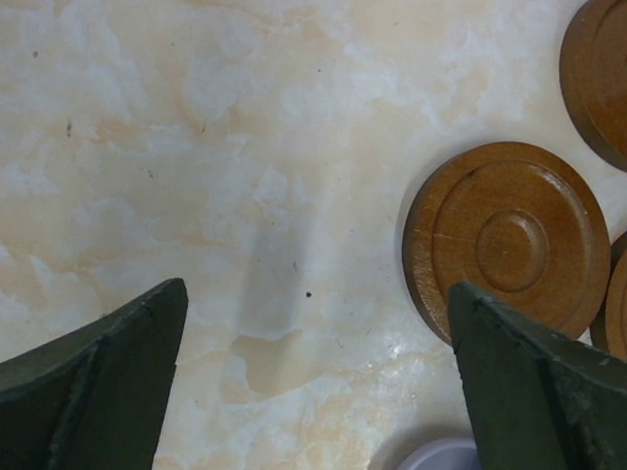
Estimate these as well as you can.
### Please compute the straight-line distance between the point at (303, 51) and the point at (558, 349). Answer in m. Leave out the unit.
0.181

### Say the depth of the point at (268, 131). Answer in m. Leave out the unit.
0.221

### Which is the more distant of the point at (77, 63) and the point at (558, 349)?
point at (77, 63)

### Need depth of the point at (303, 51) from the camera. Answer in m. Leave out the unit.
0.226

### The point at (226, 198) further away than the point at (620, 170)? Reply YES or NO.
NO

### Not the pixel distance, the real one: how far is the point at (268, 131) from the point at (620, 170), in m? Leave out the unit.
0.193

